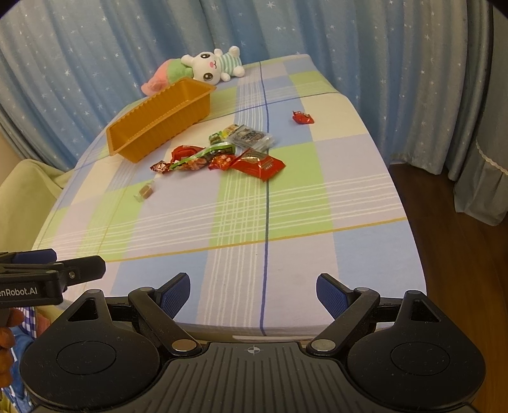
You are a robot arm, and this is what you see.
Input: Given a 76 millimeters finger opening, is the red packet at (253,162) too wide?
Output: No
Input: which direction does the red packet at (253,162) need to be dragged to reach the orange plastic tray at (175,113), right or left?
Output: Left
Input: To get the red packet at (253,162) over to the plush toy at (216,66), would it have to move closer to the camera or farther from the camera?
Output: Farther
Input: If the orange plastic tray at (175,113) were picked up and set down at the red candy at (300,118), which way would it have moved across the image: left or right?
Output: Right
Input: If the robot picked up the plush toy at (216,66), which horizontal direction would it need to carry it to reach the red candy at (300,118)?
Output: Right
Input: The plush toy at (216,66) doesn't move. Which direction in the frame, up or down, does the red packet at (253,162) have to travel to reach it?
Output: Up
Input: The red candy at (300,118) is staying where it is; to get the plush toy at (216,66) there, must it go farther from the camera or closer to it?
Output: Closer
